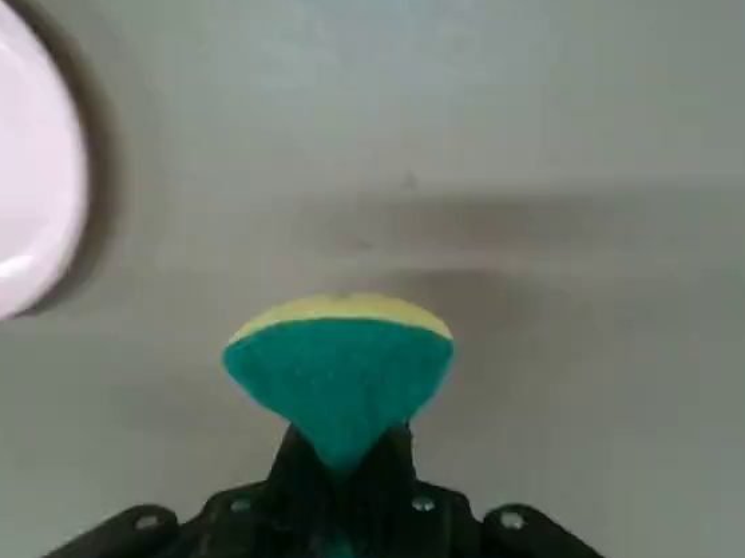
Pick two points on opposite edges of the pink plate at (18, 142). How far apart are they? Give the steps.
Real size: about 15.3 cm
Opposite edges: (19, 18), (19, 311)
Apparent size = 311 - 18 = 293 px
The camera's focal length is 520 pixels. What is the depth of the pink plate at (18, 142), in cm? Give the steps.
Distance = focal length * real size / apparent size = 520 * 15.3 / 293 = 27.2 cm
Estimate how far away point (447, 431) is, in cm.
30.7
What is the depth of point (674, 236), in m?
0.260
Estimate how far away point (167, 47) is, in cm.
26.1
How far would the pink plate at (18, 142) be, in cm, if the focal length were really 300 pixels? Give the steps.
Distance = focal length * real size / apparent size = 300 * 15.3 / 293 = 15.7 cm
